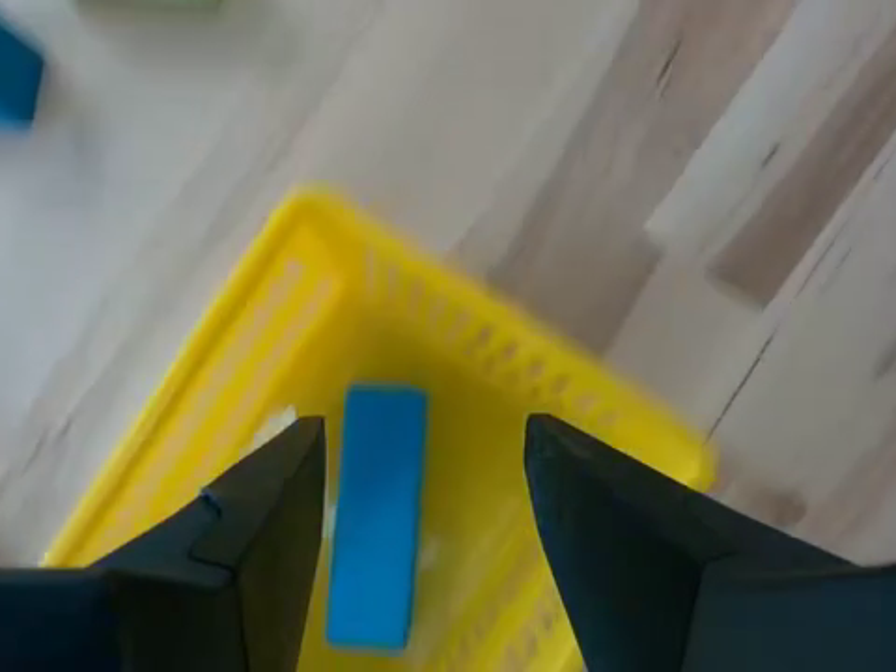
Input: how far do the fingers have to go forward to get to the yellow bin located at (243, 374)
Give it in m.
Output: 0.063
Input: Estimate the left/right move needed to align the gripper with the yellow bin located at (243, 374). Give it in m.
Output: 0.049 to the left
